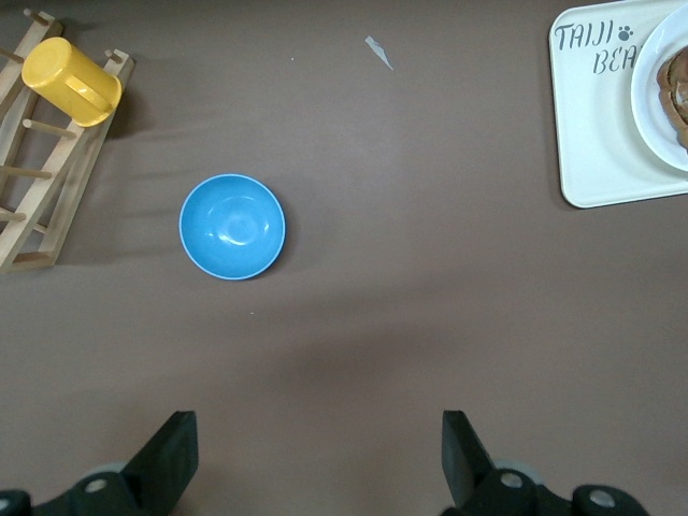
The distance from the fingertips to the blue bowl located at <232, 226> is 44 cm.
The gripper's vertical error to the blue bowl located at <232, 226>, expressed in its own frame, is 8 cm up.
